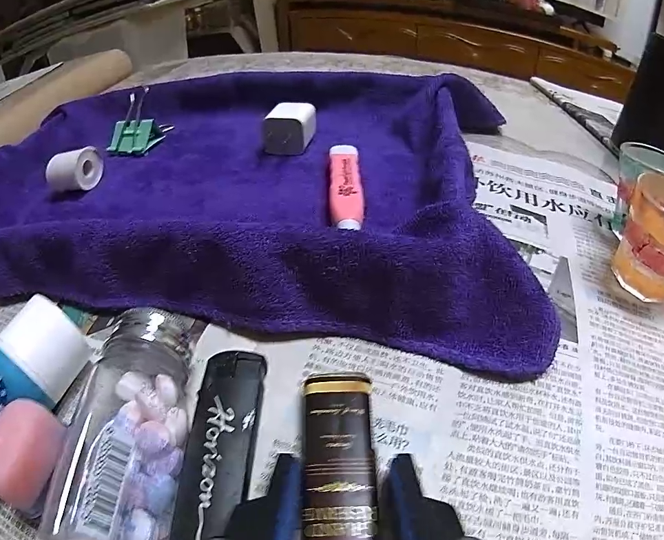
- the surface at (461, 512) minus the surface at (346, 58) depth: -37.0 cm
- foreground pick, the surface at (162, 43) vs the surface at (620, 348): the surface at (620, 348)
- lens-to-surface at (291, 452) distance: 12.4 cm
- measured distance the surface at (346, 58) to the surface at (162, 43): 126.0 cm
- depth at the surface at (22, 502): 8.6 cm
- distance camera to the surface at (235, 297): 15.5 cm
